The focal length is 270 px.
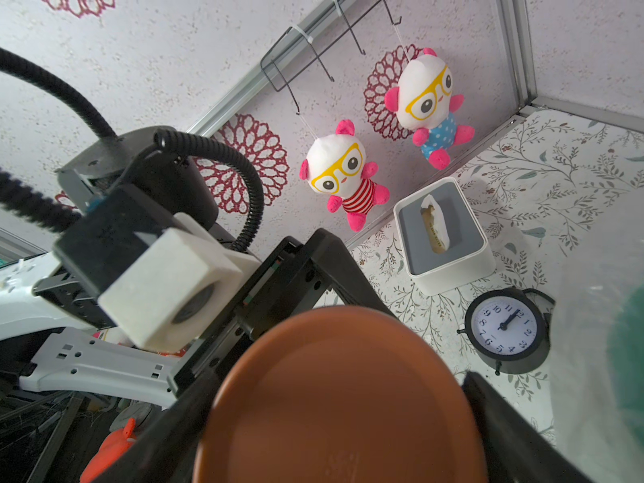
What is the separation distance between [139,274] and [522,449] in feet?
0.368

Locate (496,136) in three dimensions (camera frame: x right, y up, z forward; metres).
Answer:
(0.392, 0.220, 0.574)

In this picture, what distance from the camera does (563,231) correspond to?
0.365 m

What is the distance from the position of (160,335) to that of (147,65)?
539 millimetres

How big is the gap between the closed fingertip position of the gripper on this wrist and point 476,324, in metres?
0.321

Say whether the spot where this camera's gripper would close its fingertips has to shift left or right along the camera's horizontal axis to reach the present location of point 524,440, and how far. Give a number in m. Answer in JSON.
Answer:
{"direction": "right", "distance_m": 0.042}

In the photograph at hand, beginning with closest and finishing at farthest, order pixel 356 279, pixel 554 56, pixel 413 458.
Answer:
1. pixel 413 458
2. pixel 356 279
3. pixel 554 56

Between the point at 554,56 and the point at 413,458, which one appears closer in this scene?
the point at 413,458

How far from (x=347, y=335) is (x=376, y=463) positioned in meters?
0.030

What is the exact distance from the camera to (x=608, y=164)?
0.375m

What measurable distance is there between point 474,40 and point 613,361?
624 millimetres

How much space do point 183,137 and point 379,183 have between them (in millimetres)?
562

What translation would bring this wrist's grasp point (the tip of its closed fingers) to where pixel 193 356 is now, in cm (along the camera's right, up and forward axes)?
(-7.6, -0.8, 5.5)

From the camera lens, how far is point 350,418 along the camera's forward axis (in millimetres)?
72

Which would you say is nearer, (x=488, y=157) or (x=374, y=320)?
(x=374, y=320)

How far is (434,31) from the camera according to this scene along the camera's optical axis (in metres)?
0.494

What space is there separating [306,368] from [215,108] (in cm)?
52.2

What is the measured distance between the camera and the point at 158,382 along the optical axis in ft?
1.261

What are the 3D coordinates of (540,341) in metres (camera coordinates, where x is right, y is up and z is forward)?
(0.243, -0.104, 0.284)

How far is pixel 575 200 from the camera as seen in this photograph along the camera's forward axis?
14.86 inches

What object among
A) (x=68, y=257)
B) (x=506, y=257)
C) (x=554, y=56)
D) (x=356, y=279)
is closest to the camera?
(x=68, y=257)

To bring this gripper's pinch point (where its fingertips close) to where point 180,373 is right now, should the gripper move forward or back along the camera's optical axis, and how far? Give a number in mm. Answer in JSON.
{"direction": "forward", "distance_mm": 54}

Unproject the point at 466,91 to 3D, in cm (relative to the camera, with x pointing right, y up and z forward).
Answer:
(31.6, 30.6, 56.2)

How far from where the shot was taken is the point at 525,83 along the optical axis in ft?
1.811

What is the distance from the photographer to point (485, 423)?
76mm

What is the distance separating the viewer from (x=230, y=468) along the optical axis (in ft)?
0.237

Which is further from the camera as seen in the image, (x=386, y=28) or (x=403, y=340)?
(x=386, y=28)
